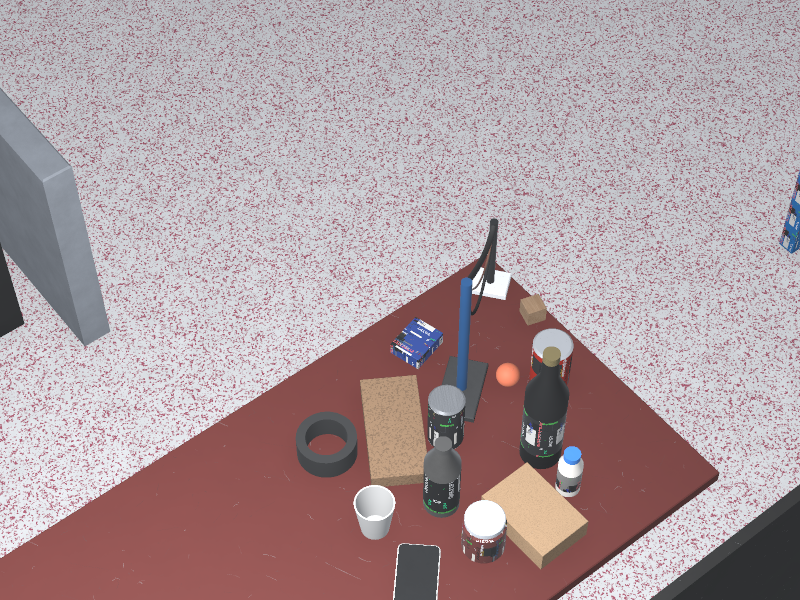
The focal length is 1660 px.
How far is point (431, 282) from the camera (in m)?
4.029
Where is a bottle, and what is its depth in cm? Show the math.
Position in the image: (544, 414)
Opposite edges: (524, 405), (566, 409)
Size in pixels = sqrt((566 - 524)^2 + (409 - 405)^2) = 42 px
True size ≈ 7.2 cm
Distance from the camera = focal length * true size / size in pixels = 1660 * 7.2 / 42 = 284.6 cm
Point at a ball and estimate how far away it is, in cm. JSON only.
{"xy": [507, 374], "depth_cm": 306.1}
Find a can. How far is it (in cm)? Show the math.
Position in the image: (446, 414)
Opposite edges: (428, 416), (464, 417)
Size in pixels = sqrt((464 - 428)^2 + (417 - 416)^2) = 36 px
True size ≈ 6.3 cm
Distance from the camera = focal length * true size / size in pixels = 1660 * 6.3 / 36 = 290.5 cm
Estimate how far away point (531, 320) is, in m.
3.171
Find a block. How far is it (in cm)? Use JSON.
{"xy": [533, 309], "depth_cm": 315.7}
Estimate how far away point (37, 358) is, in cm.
389.3
